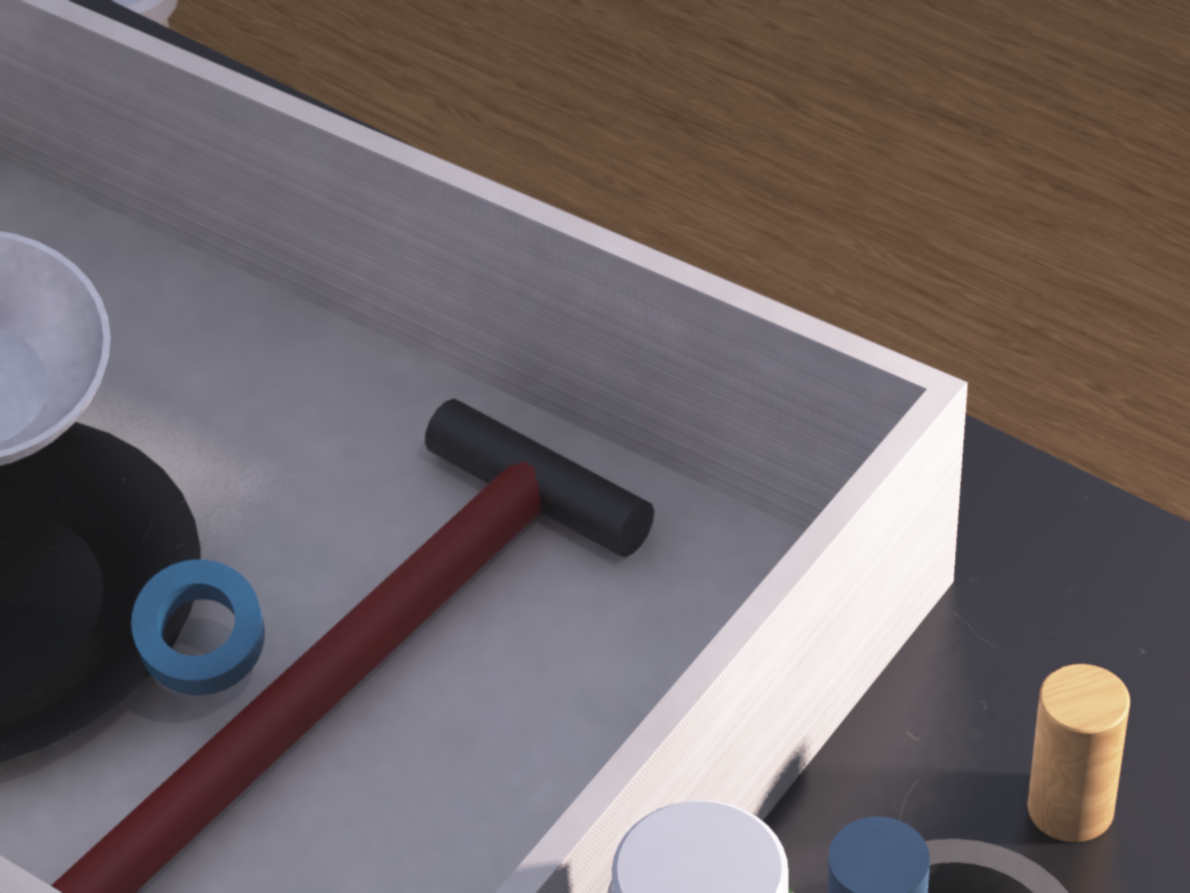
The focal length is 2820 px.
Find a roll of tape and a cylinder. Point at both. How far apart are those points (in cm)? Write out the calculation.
Roll of tape: at (184, 590), depth ≈ 117.8 cm
Cylinder: at (1077, 752), depth ≈ 108.3 cm
Gap in the image plane ≈ 36.1 cm
Depth gap = 117.8 - 108.3 = 9.5 cm
Straight-line distance = sqrt(gap in the image plane^2 + depth gap^2) = sqrt(36.1^2 + 9.5^2) = 37.3 cm
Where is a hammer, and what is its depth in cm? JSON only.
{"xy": [368, 633], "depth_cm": 118.2}
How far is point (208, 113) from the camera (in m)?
1.315
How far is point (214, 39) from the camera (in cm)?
304.9
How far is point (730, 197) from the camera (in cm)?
282.7
